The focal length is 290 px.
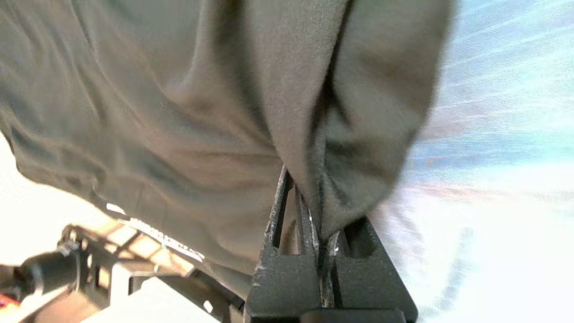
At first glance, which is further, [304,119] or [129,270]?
[129,270]

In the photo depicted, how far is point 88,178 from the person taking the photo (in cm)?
26.5

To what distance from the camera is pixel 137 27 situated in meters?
0.173

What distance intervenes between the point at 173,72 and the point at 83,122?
0.437 feet

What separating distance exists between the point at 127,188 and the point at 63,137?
8.5 centimetres

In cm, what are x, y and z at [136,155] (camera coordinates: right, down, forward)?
(-11.1, -0.5, 21.1)

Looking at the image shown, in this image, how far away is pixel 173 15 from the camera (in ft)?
0.532

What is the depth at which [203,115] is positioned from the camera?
15.9 cm

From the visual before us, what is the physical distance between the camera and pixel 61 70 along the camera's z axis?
9.25 inches

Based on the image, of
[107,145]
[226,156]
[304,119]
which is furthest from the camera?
[107,145]

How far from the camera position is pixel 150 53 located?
171 mm

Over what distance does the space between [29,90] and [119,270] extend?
41.0 cm

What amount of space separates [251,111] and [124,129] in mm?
125

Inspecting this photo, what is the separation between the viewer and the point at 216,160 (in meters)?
0.169

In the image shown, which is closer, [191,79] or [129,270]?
[191,79]

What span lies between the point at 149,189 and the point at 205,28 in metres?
0.137

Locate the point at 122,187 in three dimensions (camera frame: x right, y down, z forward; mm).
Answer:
(-139, 21, 240)

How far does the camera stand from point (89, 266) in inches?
25.13

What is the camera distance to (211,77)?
0.141m

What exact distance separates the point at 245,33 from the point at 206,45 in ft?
0.065

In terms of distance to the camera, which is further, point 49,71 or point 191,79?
point 49,71

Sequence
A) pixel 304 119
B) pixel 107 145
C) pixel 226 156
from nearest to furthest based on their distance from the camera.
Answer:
pixel 304 119
pixel 226 156
pixel 107 145

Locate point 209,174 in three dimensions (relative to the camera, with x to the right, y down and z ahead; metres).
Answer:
(-0.049, 0.007, 0.178)
